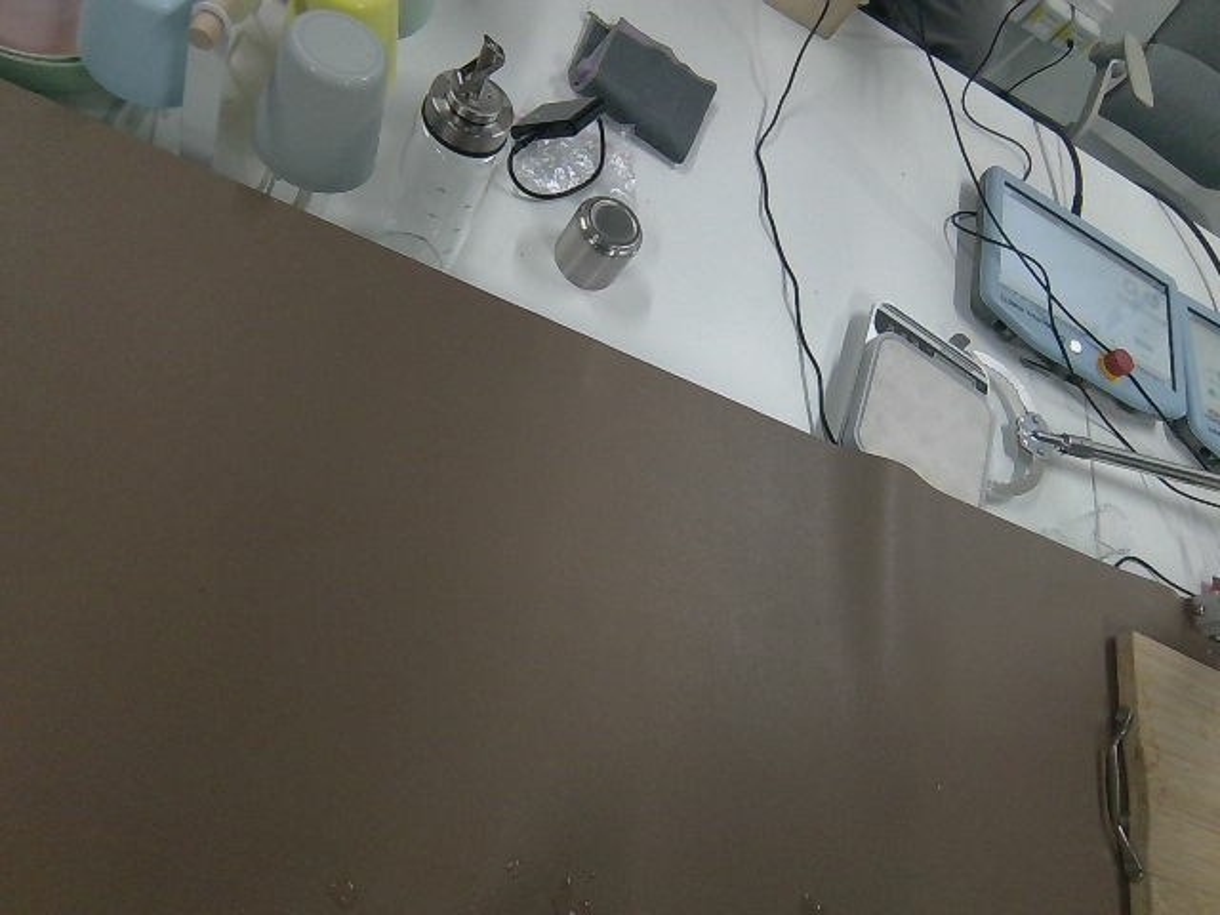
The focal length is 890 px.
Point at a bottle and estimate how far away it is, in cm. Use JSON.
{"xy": [460, 132], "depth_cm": 50.6}
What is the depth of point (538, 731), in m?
0.455
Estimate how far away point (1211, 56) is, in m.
1.767
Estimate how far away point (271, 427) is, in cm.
45.2
